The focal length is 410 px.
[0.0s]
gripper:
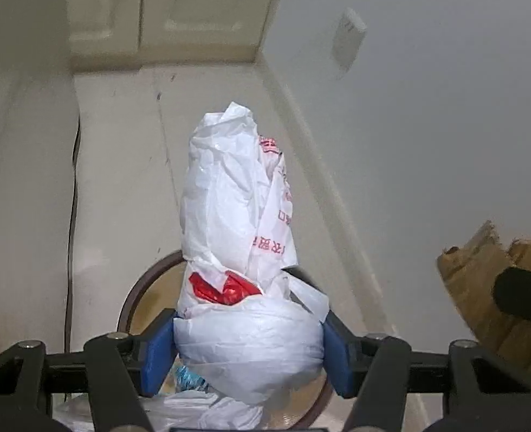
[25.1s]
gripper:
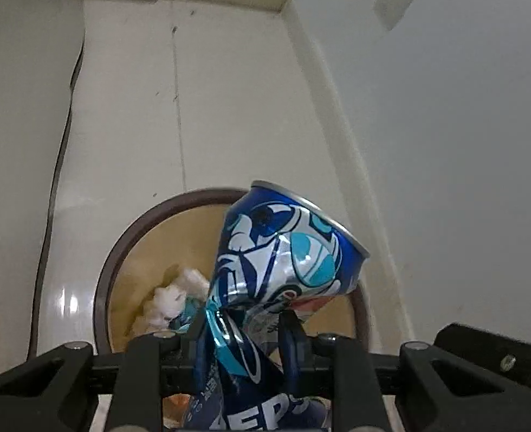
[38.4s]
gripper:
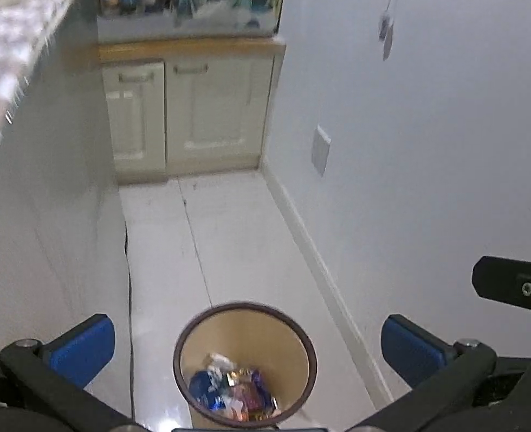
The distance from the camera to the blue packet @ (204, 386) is seven hundred thirty-nine millimetres.
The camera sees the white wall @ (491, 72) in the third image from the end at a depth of four hundred thirty-seven millimetres.
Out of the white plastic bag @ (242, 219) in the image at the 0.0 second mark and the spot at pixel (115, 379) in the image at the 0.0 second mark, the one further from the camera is the white plastic bag @ (242, 219) in the image at the 0.0 second mark.
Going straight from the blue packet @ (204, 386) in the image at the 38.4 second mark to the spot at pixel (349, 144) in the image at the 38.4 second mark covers six hundred thirteen millimetres.
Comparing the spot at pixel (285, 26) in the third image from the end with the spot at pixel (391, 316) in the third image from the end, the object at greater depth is the spot at pixel (285, 26) in the third image from the end.
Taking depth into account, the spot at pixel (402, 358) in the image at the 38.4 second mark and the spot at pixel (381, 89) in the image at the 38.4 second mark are seven hundred twenty-seven millimetres apart.
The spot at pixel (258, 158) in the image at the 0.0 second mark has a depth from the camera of one hundred sixty-two millimetres.
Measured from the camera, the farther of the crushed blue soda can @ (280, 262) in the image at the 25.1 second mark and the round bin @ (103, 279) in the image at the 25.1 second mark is the round bin.
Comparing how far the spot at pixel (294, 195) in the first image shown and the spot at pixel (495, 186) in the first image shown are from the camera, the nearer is the spot at pixel (495, 186) in the first image shown.
